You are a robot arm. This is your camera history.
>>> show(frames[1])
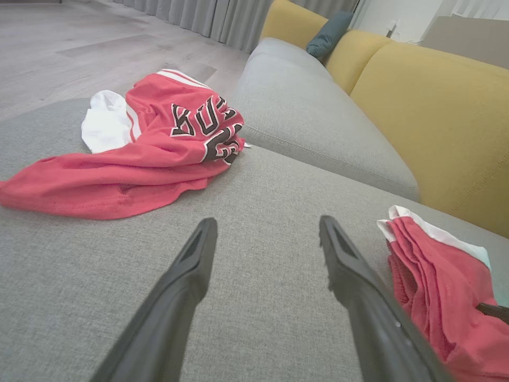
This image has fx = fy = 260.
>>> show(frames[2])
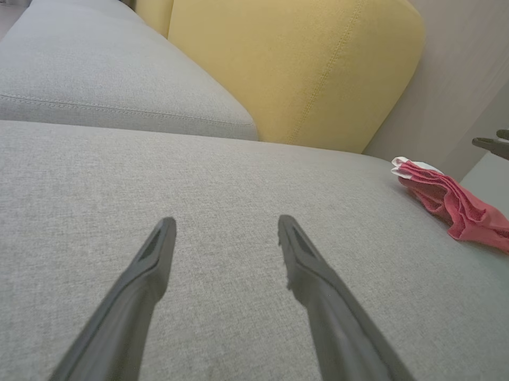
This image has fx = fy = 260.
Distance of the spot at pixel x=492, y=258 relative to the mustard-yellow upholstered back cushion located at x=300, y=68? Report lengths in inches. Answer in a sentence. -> I'd say 19.0 inches.
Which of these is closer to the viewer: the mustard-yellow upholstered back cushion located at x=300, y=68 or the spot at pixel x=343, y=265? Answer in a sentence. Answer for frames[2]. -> The spot at pixel x=343, y=265 is closest.
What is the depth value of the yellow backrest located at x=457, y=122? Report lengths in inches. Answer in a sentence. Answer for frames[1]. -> It's about 26.8 inches away.
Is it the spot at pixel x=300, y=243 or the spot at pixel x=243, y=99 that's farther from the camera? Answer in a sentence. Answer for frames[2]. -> The farther one is the spot at pixel x=243, y=99.
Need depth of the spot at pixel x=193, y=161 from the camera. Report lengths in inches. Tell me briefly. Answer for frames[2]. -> About 10.8 inches.
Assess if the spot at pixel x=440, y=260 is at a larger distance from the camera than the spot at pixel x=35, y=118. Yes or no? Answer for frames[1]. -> no
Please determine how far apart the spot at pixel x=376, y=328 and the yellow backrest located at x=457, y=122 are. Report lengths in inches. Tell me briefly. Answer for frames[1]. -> roughly 33.3 inches
